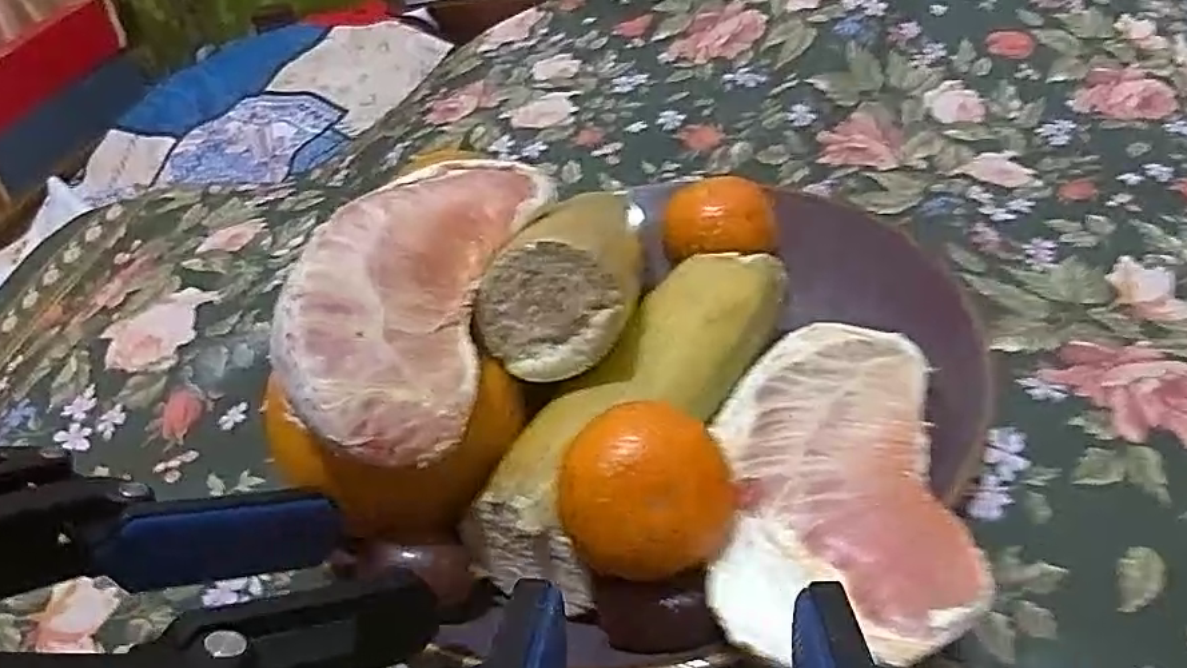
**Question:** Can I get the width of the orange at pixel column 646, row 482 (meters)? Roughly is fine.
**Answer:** I'd put it at 0.03 meters.

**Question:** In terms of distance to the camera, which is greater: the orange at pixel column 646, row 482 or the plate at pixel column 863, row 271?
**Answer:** The plate.

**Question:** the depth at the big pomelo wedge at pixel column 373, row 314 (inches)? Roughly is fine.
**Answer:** It's 6 inches away.

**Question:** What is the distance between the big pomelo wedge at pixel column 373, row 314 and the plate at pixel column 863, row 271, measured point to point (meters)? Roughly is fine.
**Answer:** It comes to 0.15 meters.

